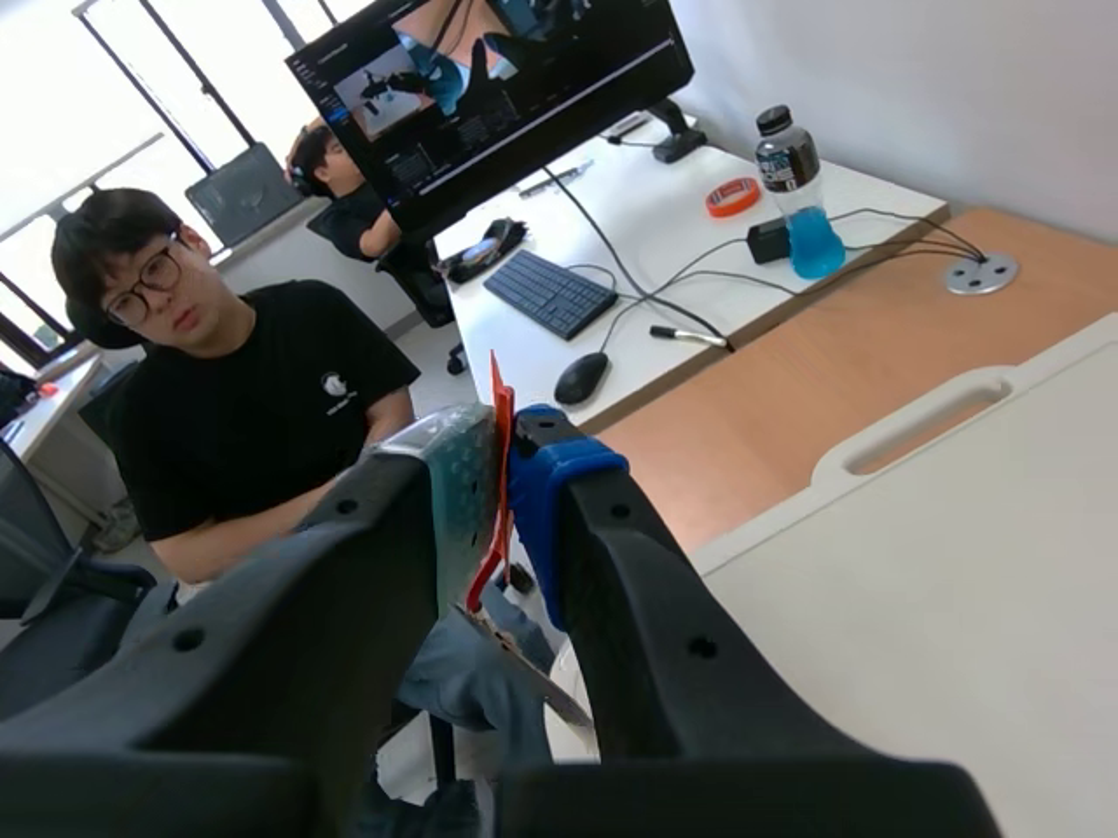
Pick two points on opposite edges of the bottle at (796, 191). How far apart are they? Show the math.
Real size ≈ 22.4 cm
Opposite edges: (772, 109), (822, 276)
Size in pixels = √((822 - 772)² + (276 - 109)²) = 174 px
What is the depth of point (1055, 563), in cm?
30.9
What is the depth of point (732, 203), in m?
1.132
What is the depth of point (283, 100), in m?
2.925
